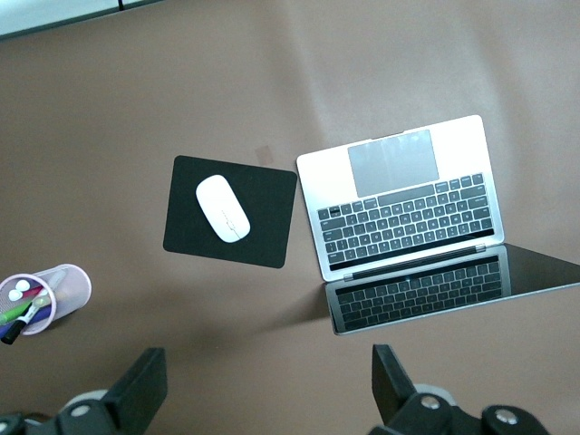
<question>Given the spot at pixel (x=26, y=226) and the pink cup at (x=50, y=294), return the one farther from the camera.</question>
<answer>The spot at pixel (x=26, y=226).</answer>
